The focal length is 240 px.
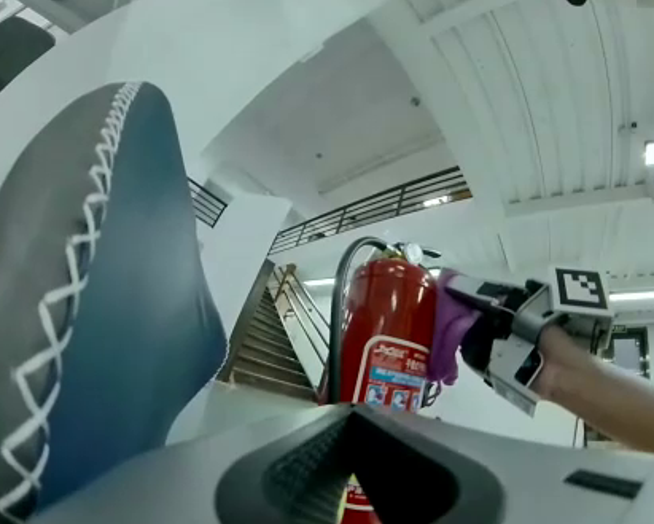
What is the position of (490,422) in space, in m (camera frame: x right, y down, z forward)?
(1.945, 1.921, 2.103)

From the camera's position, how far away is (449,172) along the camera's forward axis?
10.695 feet

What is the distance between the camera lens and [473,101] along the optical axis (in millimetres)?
1567

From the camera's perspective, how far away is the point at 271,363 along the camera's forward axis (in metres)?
2.676

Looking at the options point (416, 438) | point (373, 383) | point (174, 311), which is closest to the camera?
point (416, 438)

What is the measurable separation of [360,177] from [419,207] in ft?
8.864

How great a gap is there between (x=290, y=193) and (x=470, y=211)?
505.8 cm

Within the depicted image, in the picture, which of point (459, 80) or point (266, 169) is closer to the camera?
point (459, 80)

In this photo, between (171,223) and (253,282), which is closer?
(171,223)

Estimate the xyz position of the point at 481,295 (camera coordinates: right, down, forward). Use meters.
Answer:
(0.176, 0.036, 0.239)

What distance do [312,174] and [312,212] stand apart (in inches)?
44.40

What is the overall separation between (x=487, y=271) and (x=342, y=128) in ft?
13.289

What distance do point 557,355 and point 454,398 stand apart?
3.299m

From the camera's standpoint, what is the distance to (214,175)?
19.136 feet

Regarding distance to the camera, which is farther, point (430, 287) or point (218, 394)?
point (218, 394)

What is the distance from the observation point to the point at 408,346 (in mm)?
244

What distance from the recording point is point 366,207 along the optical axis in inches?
172.56

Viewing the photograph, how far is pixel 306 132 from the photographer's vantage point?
523.6 centimetres

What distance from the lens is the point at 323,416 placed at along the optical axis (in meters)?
0.085

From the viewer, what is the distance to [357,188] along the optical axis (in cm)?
582.3

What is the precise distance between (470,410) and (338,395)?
3.270m

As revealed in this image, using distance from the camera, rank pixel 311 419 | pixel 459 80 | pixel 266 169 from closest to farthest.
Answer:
pixel 311 419
pixel 459 80
pixel 266 169

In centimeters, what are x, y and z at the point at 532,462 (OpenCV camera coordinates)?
(5.6, 5.5, 3.8)
